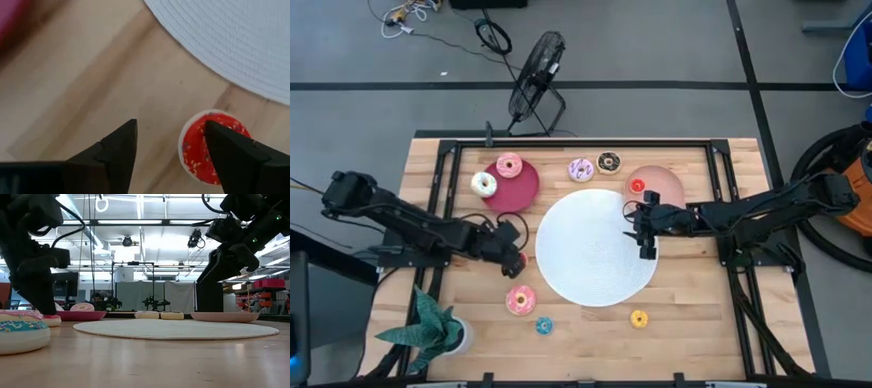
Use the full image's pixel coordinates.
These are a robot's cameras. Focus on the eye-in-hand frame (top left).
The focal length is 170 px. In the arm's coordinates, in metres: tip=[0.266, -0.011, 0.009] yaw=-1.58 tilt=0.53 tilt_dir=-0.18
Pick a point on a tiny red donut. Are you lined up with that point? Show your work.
Tiny red donut: pixel (196, 152)
Where the gripper would land: (167, 129)
Offset right in the picture ≈ 0.014 m
Offset up in the picture ≈ -0.014 m
Picture right, in the arm's axes = (cos(yaw), sin(yaw)) = (cos(-1.58), sin(-1.58)) = (-0.009, -1.000)
Picture up, in the arm's axes = (-sin(yaw), cos(yaw)) = (1.000, -0.009)
Move = offset right × picture right + offset up × picture up = 0.014 × (-0.009, -1.000) + (-0.014) × (1.000, -0.009) = (-0.014, -0.014) m
Goal = tip + move = (0.266, -0.011) + (-0.014, -0.014) = (0.252, -0.025) m
Length of the move = √((-0.014)² + (-0.014)²) = 0.01980 m
Lined up (within 0.02 m)? 0.01980 < 0.02, so yes
